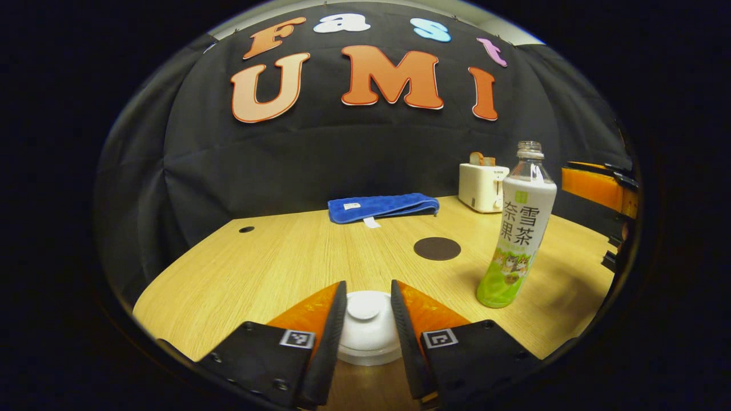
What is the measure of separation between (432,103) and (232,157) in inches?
28.50

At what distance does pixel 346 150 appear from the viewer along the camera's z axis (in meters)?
0.567

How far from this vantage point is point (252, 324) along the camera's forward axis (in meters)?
0.061

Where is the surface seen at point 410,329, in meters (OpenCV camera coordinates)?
(0.023, 0.073, 0.075)

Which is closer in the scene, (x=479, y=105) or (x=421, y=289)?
(x=421, y=289)

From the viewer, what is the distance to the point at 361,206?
587 mm

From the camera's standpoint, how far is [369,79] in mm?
462

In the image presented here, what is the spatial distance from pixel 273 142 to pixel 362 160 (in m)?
0.311

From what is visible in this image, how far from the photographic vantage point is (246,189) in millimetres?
551

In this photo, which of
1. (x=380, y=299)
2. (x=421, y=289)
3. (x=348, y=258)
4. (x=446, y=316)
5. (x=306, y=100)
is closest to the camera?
(x=446, y=316)

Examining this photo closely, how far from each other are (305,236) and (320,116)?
425 mm

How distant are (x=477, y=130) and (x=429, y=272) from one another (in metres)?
0.601

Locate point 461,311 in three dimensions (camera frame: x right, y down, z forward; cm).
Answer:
(11.9, 14.6, 17.0)

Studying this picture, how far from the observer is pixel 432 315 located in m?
0.086

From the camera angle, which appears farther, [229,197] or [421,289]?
[229,197]

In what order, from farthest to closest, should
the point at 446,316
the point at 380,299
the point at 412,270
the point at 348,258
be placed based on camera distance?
the point at 348,258
the point at 412,270
the point at 380,299
the point at 446,316

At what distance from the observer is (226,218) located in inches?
22.37

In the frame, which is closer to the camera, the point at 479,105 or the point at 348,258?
the point at 348,258

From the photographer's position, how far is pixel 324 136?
538mm

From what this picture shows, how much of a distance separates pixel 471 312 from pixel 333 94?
0.692 meters

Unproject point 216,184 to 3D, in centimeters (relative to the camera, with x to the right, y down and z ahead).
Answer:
(-55.1, -10.0, 49.8)

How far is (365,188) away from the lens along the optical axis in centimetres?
62.5

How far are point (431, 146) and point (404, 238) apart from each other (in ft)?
1.254
